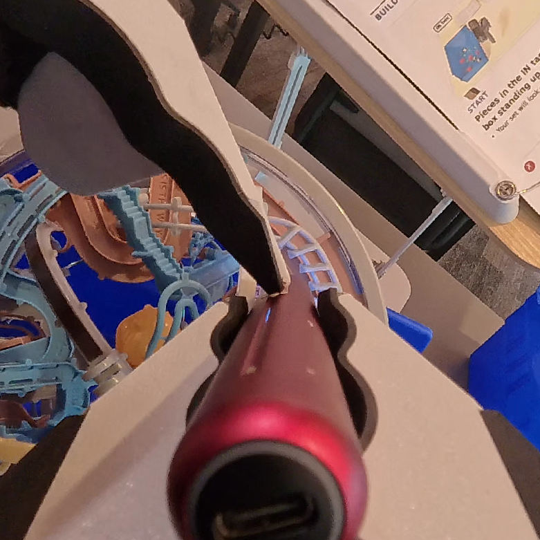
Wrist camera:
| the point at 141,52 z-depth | 0.12m |
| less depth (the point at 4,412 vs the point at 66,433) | the point at 66,433 |
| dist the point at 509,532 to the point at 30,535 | 0.06m |
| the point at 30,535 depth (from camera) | 0.07m |
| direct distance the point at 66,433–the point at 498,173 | 0.31m |
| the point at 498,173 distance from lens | 0.33m |
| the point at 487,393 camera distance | 0.45m |
